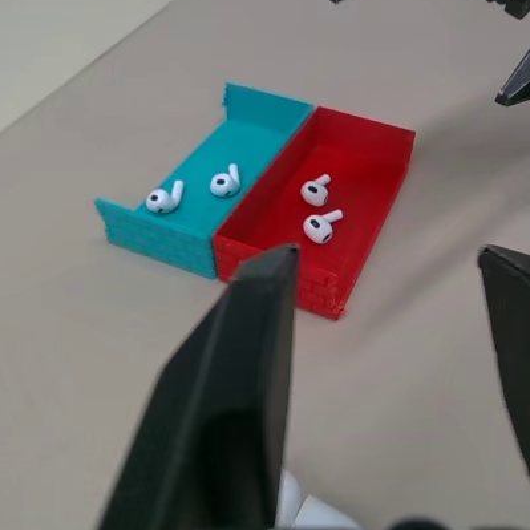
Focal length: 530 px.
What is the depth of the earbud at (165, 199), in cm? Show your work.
Real size ~ 2.4 cm
Opposite edges: (147, 207), (183, 192)
Size in pixels = sqrt((183 - 147)**2 + (207 - 192)**2) = 39 px
Distance = focal length * real size / size in pixels = 530 * 2.4 / 39 = 32.6 cm
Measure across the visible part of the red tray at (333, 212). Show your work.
Real size ~ 7.7 cm
Opposite edges: (260, 179), (378, 233)
Size in pixels = sqrt((378 - 260)**2 + (233 - 179)**2) = 130 px
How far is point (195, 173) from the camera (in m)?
0.345
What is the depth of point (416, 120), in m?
0.413
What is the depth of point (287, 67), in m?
0.462
